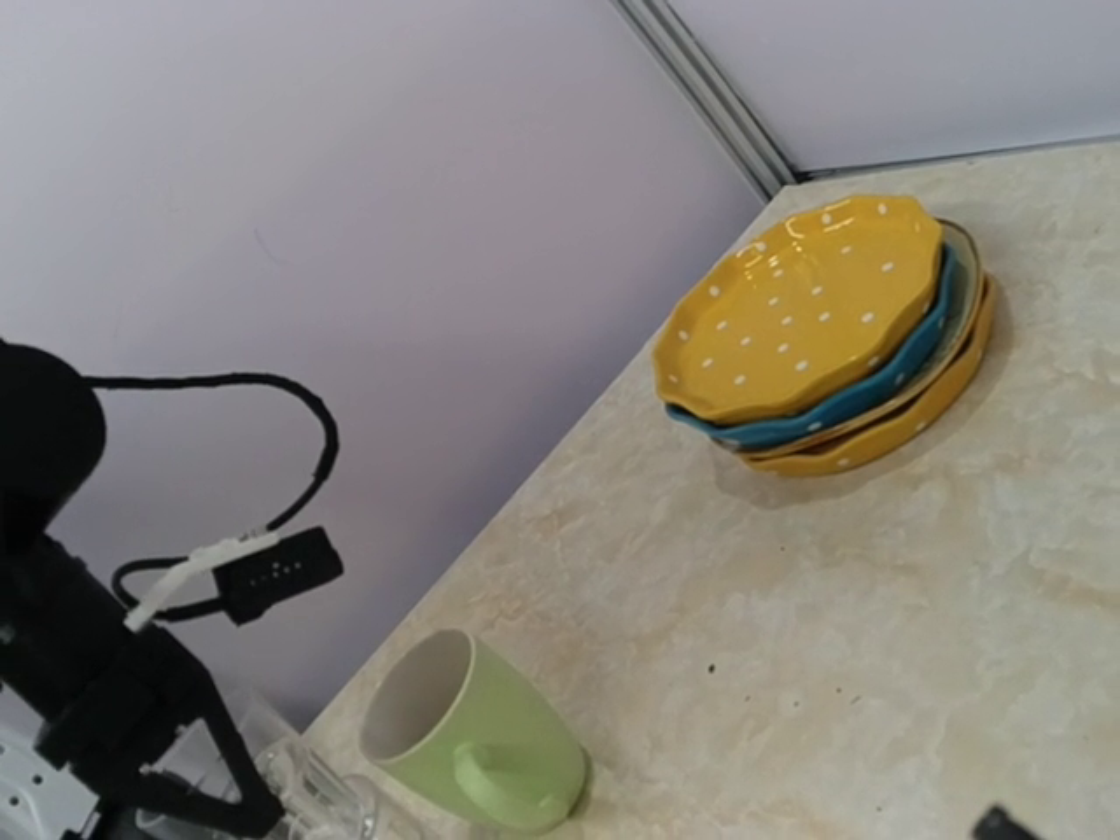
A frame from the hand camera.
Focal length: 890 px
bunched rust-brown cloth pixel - bunched rust-brown cloth not found
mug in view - yes
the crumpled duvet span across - no crumpled duvet in this image
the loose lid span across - not found
